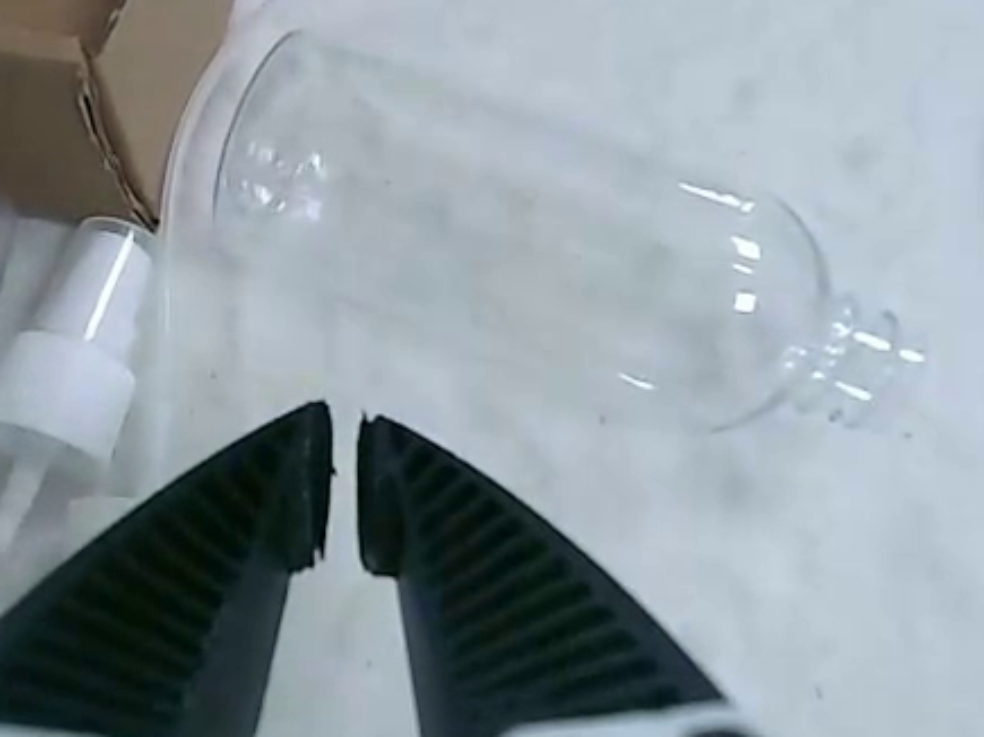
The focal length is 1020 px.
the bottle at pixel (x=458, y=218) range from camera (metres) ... 0.195
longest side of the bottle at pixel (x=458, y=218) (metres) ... 0.132
